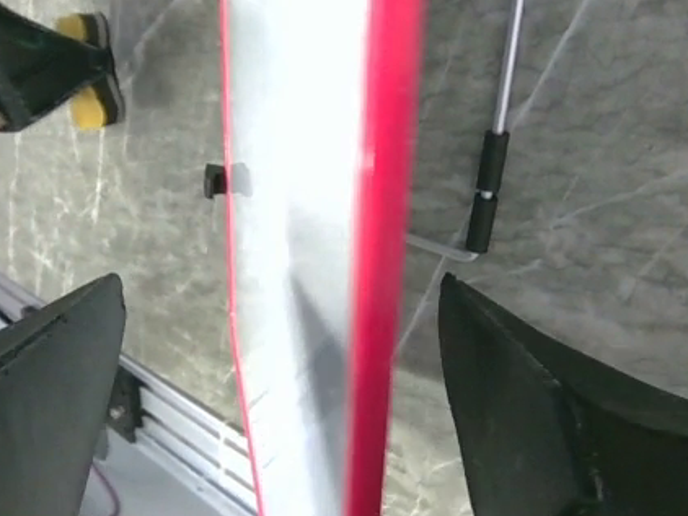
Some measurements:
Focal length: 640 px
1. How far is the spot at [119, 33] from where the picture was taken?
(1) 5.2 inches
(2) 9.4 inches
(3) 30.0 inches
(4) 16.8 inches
(4) 16.8 inches
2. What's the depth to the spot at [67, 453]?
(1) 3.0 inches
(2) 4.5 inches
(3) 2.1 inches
(2) 4.5 inches
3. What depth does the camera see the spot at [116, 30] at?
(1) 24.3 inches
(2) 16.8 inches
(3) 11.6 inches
(2) 16.8 inches
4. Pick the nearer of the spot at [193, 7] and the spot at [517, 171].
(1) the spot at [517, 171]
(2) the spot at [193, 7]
(1) the spot at [517, 171]
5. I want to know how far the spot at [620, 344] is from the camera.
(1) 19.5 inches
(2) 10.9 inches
(2) 10.9 inches
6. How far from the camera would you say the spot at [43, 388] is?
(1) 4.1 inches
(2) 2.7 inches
(1) 4.1 inches
